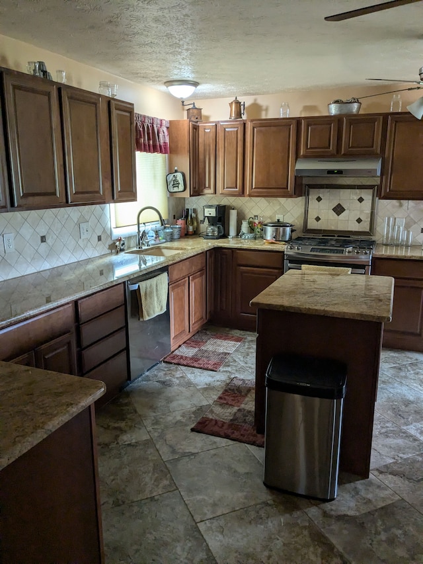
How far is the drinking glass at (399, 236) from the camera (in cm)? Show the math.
Edge pixels: (399, 225), (396, 245)
Real size ≈ 20.9 cm
Size in the image = √((399 − 396)² + (245 − 225)²) = 20 px
Focal length ≈ 430 px
Distance = focal length × real size / size in the image = 430 × 20.9 / 20 = 449.4 cm
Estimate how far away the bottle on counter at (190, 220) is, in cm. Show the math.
Edge pixels: (189, 208), (190, 235)
Real size ≈ 33.1 cm
Size in the image = √((190 − 189)² + (235 − 208)²) = 27 px
Distance = focal length × real size / size in the image = 430 × 33.1 / 27 = 527.1 cm
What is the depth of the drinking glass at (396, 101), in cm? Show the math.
Edge pixels: (397, 93), (395, 112)
Real size ≈ 18.0 cm
Size in the image = √((397 − 395)² + (112 − 93)²) = 19 px
Distance = focal length × real size / size in the image = 430 × 18.0 / 19 = 407.4 cm
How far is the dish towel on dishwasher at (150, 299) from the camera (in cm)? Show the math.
Edge pixels: (166, 272), (140, 320)
Real size ≈ 44.0 cm
Size in the image = √((166 − 140)² + (320 − 272)²) = 55 px
Distance = focal length × real size / size in the image = 430 × 44.0 / 55 = 344.0 cm
